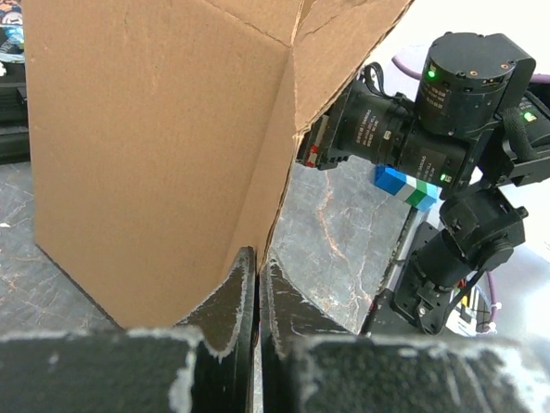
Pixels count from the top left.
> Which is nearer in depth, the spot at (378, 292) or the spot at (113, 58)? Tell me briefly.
That would be the spot at (113, 58).
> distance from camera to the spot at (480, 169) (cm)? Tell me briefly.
The depth is 34.9 centimeters.
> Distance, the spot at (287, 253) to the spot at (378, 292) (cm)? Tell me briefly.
Around 12.6 centimeters.
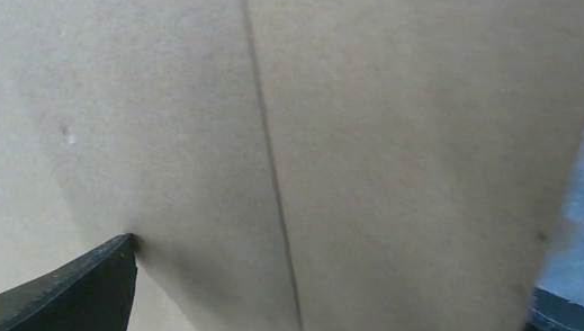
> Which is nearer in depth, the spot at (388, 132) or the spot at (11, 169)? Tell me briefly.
That would be the spot at (388, 132).
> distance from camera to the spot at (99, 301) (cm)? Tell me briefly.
The depth is 11.5 centimeters.
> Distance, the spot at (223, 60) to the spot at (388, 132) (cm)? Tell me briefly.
Around 3.3 centimeters.
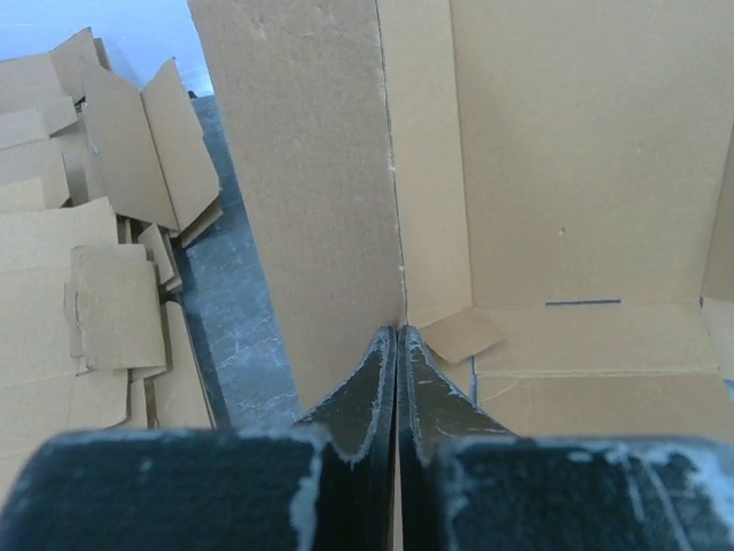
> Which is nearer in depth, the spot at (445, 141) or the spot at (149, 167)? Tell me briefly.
That would be the spot at (445, 141).
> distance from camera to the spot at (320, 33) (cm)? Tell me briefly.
The depth is 11.6 centimeters.
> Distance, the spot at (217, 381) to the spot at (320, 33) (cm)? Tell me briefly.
Around 31.6 centimeters.
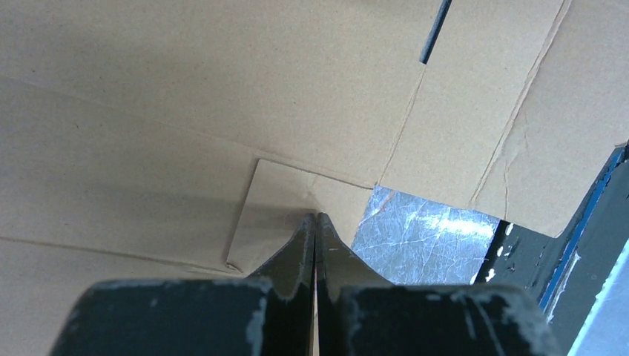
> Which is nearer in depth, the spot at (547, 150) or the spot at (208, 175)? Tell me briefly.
That would be the spot at (208, 175).
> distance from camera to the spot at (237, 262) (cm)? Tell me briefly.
The depth is 14.6 centimeters.
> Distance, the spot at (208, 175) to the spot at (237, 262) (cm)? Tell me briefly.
Around 4.3 centimeters.
